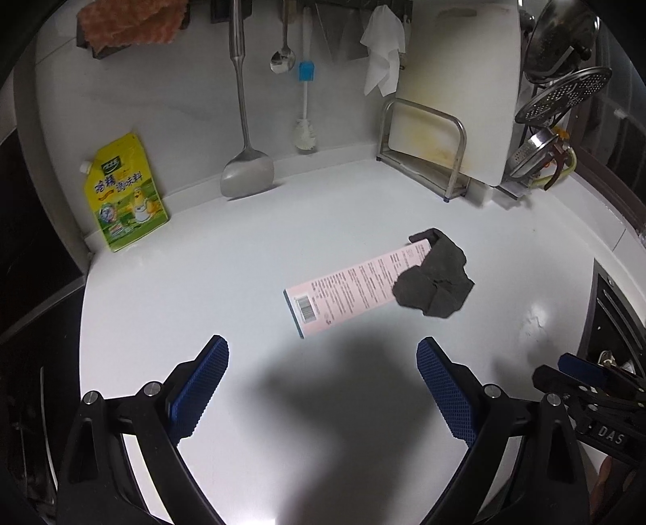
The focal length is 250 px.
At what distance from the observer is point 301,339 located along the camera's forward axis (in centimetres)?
23.9

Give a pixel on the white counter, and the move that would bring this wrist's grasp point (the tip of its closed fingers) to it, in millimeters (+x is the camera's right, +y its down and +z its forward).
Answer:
(202, 291), offset (-146, -9, 144)

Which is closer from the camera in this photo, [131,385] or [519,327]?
[131,385]

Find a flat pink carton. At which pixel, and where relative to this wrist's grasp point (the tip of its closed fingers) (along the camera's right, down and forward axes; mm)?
(347, 289), offset (27, -15, 132)

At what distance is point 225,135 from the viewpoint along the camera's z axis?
0.358 metres

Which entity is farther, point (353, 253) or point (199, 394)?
point (353, 253)

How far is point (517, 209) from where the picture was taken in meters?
0.453

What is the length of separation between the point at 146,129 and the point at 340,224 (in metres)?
0.358

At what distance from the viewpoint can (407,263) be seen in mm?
280

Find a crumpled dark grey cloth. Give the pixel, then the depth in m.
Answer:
[434,279], 0.262 m

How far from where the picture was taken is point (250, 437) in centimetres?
16.9

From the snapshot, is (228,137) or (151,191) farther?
(228,137)

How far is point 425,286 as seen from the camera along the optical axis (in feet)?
0.825

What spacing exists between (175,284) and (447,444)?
13.97 inches

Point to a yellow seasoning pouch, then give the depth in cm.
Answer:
(125,194), 29.7 cm

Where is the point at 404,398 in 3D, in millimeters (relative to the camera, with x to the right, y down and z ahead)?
(74, 118, 197)

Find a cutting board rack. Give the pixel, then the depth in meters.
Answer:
[462,149], 0.351 meters

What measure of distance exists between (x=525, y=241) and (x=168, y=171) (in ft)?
2.221

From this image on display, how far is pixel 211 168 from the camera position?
0.382m

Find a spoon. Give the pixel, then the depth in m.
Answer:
(283, 61), 0.280 m

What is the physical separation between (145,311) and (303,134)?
1.323ft

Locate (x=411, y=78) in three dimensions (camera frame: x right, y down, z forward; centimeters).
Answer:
(18.6, -40.2, 38.0)

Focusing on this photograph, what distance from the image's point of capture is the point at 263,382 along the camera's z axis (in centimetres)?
20.6
